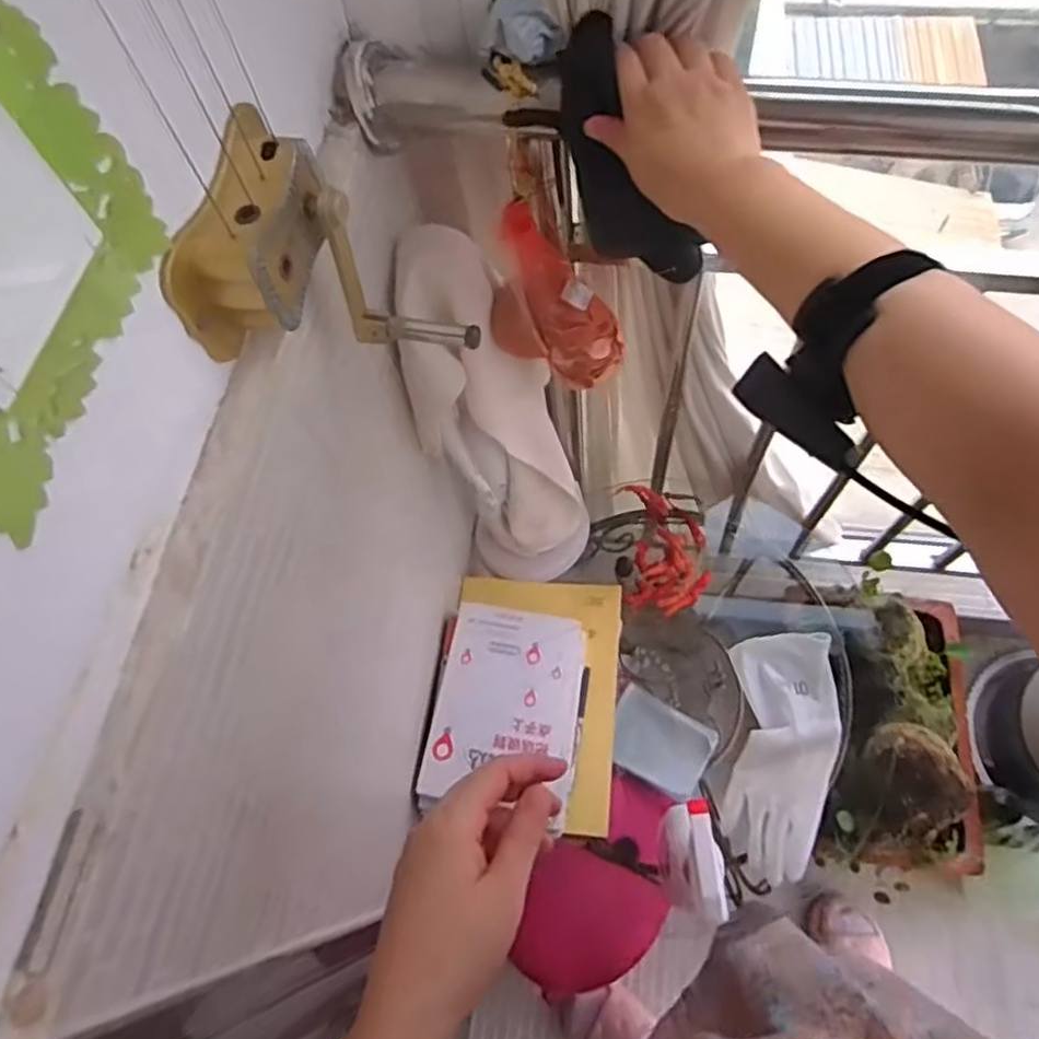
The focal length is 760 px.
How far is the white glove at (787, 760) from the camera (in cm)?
89.2
